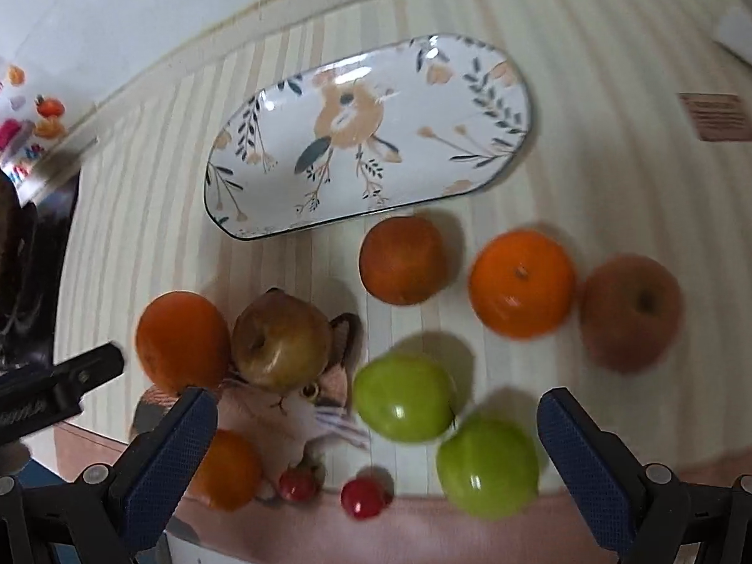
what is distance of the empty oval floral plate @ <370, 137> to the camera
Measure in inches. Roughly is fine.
11 inches.
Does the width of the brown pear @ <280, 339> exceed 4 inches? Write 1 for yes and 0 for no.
0
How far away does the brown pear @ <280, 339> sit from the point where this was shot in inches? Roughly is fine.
9 inches.
